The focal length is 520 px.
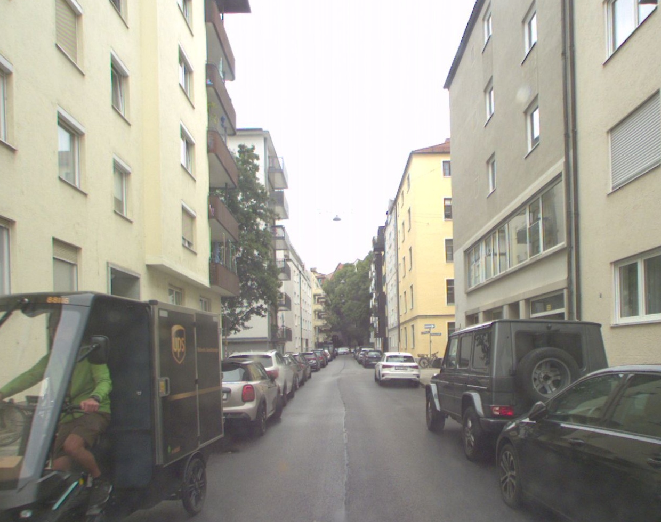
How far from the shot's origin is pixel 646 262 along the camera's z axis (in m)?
10.5

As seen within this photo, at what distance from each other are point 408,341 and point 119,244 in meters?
34.9

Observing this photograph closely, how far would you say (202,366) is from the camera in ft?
16.9

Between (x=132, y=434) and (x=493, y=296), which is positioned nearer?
(x=132, y=434)

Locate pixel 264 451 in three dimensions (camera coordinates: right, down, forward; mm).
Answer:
(-1021, 2924, 7667)

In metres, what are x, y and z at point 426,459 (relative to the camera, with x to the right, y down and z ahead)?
(1.36, 2.79, 6.95)

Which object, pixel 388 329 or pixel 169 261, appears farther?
pixel 388 329

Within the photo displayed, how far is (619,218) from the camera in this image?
10760 mm

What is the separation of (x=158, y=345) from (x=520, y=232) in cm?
1922

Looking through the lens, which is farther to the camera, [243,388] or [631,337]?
[631,337]

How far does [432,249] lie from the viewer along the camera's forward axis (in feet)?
134

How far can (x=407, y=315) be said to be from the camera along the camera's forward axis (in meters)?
46.7

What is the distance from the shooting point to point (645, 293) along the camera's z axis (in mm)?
9875

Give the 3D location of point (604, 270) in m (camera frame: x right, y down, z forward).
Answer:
(5.96, 0.24, 11.22)

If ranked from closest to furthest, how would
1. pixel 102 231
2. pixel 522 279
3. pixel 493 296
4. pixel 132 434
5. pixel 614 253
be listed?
pixel 132 434
pixel 614 253
pixel 102 231
pixel 522 279
pixel 493 296

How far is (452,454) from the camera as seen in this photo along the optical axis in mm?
7205

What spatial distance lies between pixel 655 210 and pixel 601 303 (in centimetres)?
254

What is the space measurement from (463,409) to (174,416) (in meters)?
4.70

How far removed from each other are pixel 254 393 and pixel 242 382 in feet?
1.00

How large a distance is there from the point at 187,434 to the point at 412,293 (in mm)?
40649

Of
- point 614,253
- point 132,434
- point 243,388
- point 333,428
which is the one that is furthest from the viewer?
point 614,253

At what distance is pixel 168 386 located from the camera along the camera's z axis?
4399mm

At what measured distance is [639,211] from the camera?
396 inches
